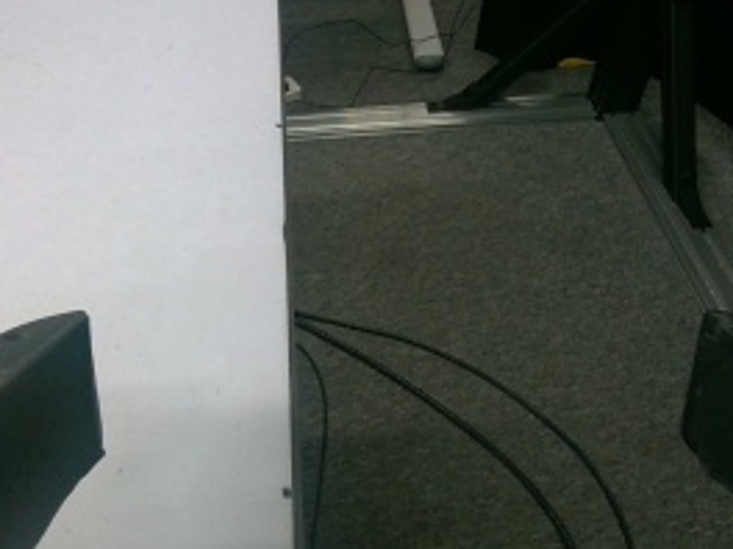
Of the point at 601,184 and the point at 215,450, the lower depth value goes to the point at 215,450.
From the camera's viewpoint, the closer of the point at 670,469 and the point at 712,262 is the point at 670,469.
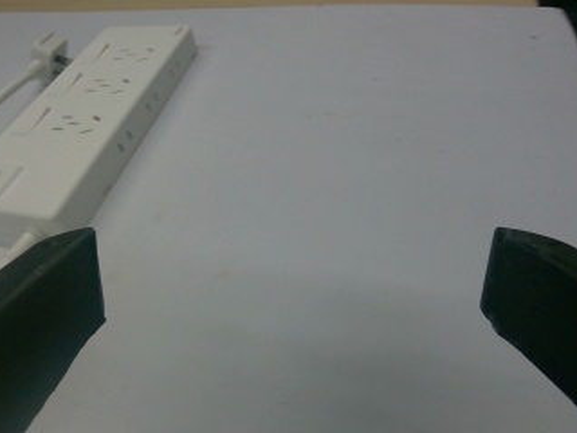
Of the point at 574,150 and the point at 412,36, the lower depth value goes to the point at 574,150.
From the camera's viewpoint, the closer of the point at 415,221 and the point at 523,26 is the point at 415,221.
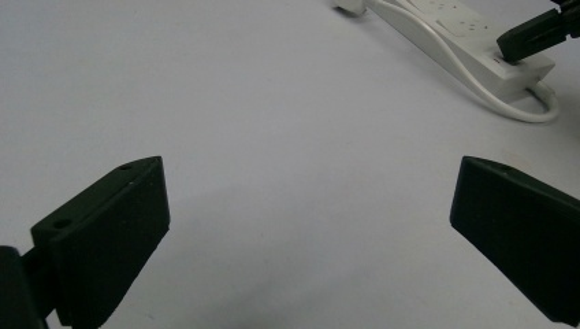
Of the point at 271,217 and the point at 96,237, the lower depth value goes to the point at 96,237.
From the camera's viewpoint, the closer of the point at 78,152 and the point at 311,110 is the point at 78,152.
